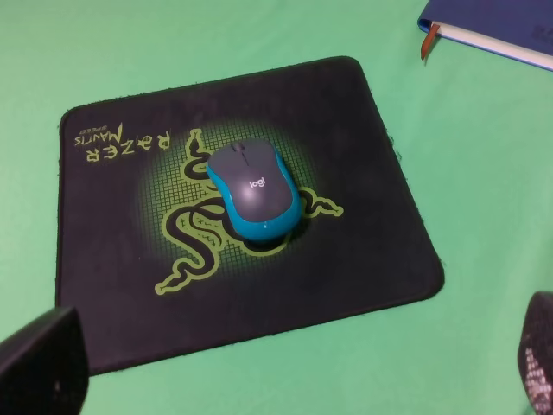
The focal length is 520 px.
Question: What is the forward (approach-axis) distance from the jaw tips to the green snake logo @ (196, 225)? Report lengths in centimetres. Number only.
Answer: 25.4

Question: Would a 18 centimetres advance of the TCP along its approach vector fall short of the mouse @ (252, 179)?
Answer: yes

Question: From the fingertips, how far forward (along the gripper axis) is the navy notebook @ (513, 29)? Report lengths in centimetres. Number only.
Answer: 37.7

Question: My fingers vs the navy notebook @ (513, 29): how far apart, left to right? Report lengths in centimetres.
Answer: right 19.9

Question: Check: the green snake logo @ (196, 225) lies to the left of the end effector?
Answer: yes

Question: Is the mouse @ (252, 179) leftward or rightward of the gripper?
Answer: left

